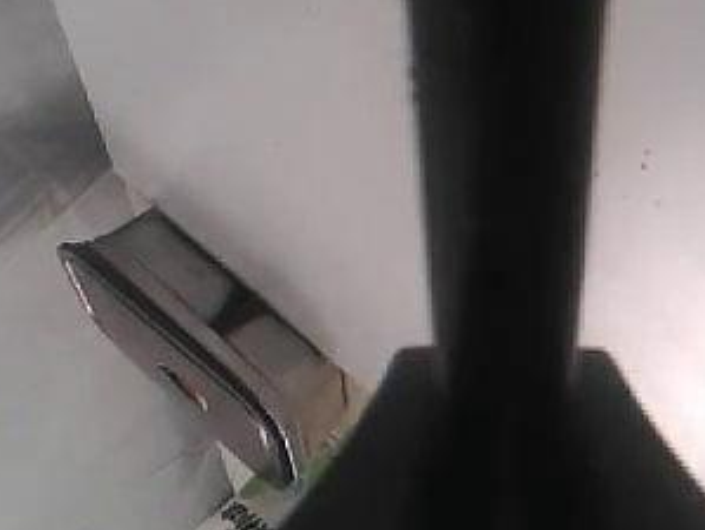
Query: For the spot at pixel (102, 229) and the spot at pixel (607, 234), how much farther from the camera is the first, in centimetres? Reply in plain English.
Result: 63.3 centimetres farther.
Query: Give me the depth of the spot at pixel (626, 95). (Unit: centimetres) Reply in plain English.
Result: Estimated at 35.7 centimetres.
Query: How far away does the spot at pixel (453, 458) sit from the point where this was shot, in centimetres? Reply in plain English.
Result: Approximately 10.5 centimetres.
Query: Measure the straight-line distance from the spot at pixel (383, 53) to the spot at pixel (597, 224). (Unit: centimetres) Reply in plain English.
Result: My estimate is 11.1 centimetres.
